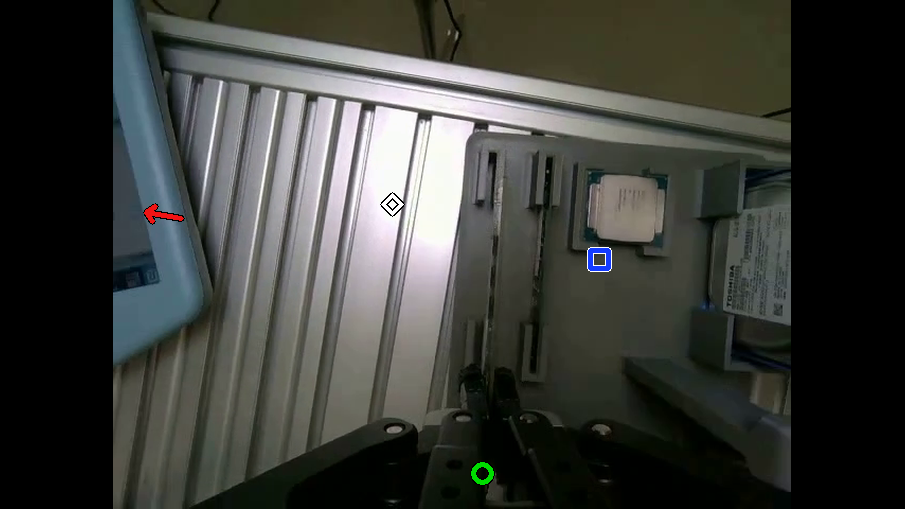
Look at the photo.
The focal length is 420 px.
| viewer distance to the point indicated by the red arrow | 24.3 centimetres. |
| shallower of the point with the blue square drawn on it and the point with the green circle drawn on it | The point with the green circle drawn on it. |
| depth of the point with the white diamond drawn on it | 28.4 centimetres. |
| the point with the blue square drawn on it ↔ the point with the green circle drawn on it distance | 21.7 centimetres. |
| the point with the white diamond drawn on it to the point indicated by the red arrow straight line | 14.6 centimetres. |
